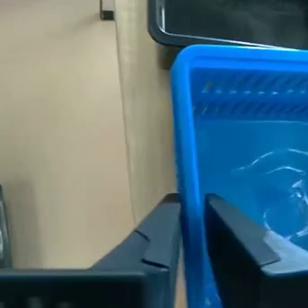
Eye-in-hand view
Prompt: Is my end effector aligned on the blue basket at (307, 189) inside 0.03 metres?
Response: No

